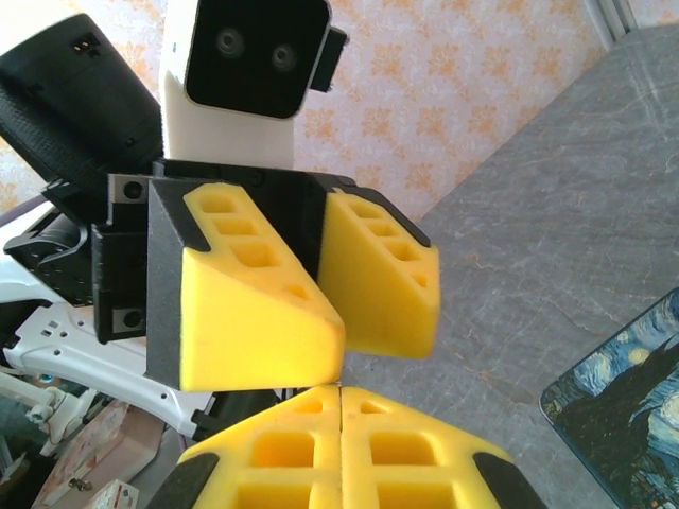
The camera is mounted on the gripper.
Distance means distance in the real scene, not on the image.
As the crow flies, point column 657, row 176 to point column 174, row 130 is 0.478 metres.
The vector from point column 373, row 209 to point column 487, row 299 has a length of 0.369 metres.
Seen from the camera, point column 373, row 209 lies at a depth of 0.144 metres.
Between point column 487, row 299 and point column 174, row 130, the one that comes first in depth is point column 174, row 130.
A straight line from point column 551, row 488 to point column 41, row 18 would be 0.749 metres long.
From the lens, point column 657, row 176 is about 0.425 metres away.
Looking at point column 226, row 64 and point column 551, row 488, the one further back is point column 551, row 488.
From the look of it, point column 41, row 18 is 0.525 metres from the camera.
